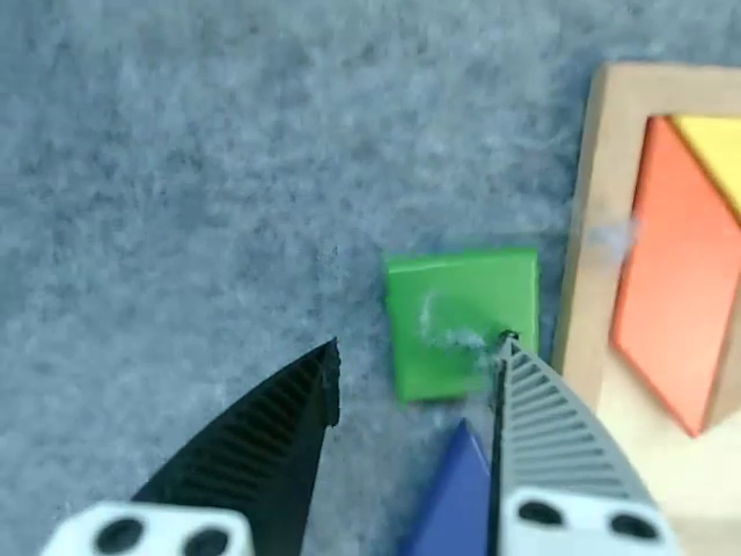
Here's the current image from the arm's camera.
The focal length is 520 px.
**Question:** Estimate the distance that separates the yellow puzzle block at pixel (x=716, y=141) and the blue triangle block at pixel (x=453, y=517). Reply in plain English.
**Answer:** Best guess: 4.1 inches.

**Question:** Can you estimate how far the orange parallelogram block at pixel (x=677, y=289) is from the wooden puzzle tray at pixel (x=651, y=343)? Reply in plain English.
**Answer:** Just about 0.5 inches.

